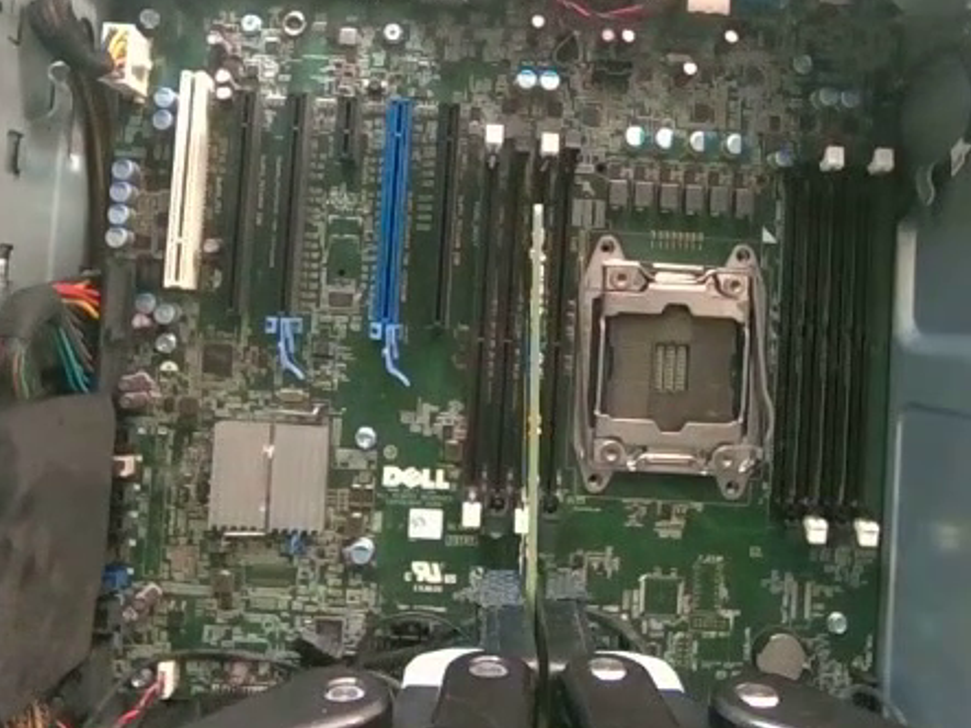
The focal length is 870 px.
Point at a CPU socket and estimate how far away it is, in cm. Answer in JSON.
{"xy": [669, 365], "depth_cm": 35.1}
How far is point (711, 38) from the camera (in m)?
0.359
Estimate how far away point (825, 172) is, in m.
0.352
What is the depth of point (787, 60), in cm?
36.1
